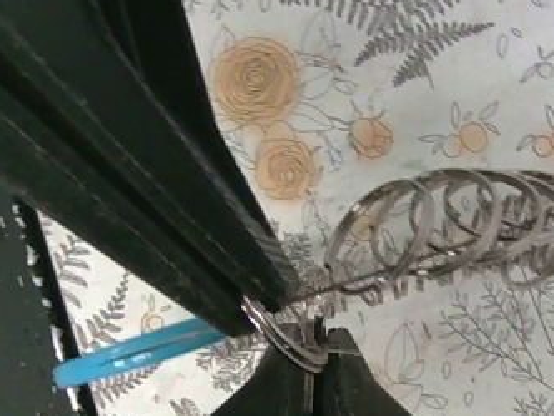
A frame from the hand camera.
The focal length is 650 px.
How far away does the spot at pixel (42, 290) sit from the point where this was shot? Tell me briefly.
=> Maybe 30.1 cm.
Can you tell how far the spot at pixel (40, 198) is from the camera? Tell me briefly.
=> Roughly 7.8 cm from the viewpoint.
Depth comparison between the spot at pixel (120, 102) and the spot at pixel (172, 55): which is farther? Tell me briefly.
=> The spot at pixel (172, 55), I'd say.
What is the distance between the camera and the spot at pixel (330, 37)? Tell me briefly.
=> About 29.0 cm.
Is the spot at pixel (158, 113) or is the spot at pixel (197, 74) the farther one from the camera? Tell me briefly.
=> The spot at pixel (197, 74) lies farther out.
